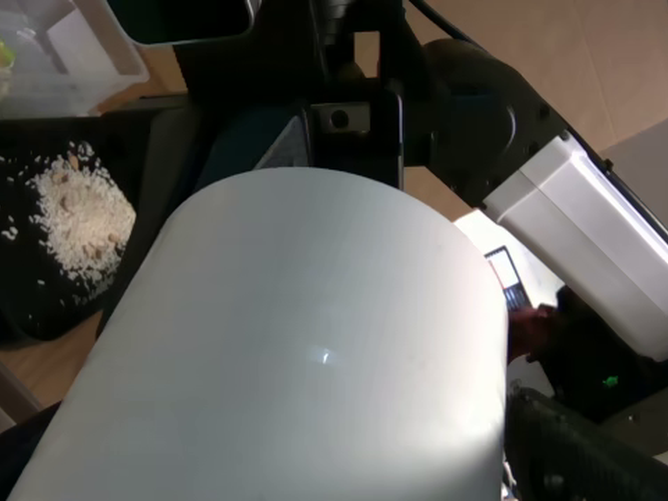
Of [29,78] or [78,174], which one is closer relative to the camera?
[29,78]

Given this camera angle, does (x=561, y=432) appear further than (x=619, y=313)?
No

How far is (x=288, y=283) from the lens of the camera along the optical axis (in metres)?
0.064

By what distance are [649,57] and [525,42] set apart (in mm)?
200

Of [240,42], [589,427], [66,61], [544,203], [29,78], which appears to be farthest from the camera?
[66,61]

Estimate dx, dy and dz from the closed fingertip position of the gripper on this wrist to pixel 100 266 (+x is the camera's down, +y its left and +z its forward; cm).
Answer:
(-1.7, 24.2, 37.1)

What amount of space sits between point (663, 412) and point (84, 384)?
0.363 m

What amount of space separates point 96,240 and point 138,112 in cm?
38.9

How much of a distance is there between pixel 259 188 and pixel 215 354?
0.030 meters

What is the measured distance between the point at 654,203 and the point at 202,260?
3812 millimetres

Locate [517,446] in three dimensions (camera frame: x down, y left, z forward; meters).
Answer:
(0.039, -0.036, 0.092)

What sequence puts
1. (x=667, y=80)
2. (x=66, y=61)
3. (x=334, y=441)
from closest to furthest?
(x=334, y=441)
(x=66, y=61)
(x=667, y=80)

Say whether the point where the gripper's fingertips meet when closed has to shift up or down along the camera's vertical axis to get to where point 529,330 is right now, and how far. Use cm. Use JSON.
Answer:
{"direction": "down", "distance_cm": 3.2}

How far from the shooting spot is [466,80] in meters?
0.206

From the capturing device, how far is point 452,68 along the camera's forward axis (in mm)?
211

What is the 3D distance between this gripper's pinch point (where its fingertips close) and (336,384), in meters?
0.042

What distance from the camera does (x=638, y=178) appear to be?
122.98 inches

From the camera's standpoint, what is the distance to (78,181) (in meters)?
0.485

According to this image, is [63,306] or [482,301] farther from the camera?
[63,306]

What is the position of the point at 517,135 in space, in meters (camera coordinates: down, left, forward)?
(-0.054, -0.085, 0.216)

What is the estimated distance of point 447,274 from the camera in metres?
0.076

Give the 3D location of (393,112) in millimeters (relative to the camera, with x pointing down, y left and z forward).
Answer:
(-43, -18, 142)

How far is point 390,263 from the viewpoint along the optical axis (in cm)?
7.0

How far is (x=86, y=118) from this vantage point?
50.5 centimetres

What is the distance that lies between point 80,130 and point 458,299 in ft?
1.823

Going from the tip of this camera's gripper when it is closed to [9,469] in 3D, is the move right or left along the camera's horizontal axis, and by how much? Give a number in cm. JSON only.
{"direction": "left", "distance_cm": 4.3}

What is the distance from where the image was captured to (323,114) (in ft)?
0.472
